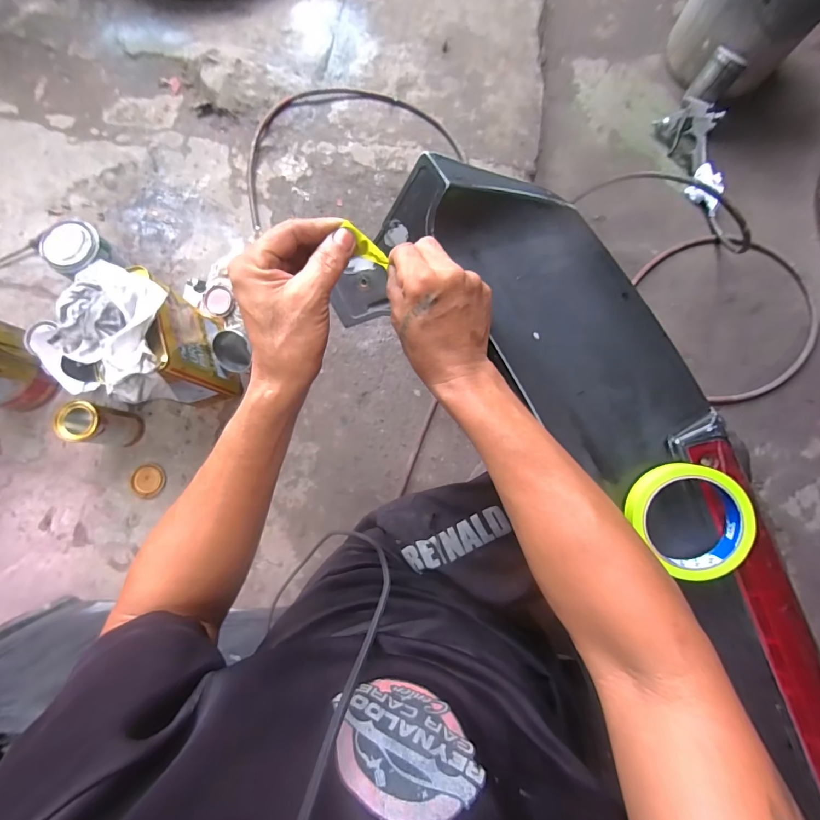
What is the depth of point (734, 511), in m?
0.324
